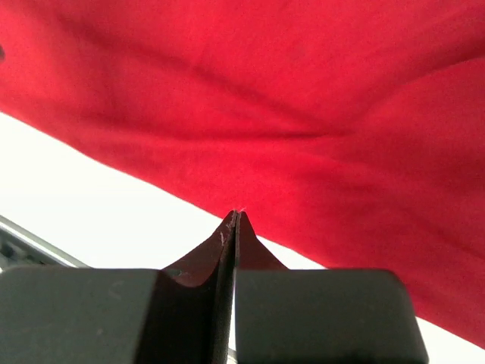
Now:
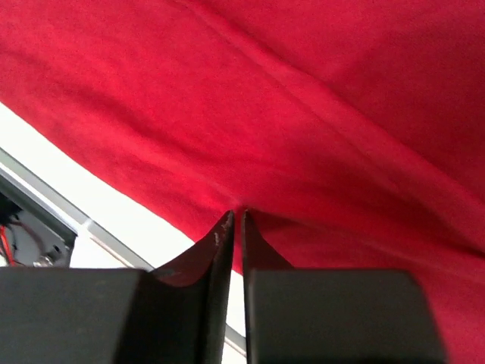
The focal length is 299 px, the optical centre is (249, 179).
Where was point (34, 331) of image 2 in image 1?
on the gripper
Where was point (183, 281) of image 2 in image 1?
on the gripper
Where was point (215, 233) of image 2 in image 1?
on the gripper
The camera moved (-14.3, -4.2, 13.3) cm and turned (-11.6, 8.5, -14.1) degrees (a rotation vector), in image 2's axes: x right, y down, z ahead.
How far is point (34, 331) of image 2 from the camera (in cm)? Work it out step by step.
Match in image 1: it moves with the camera, so can't triangulate
Depth ~ 3.0 cm
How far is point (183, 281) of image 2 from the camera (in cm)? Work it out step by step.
Match in image 1: it moves with the camera, so can't triangulate
Depth ~ 6.7 cm
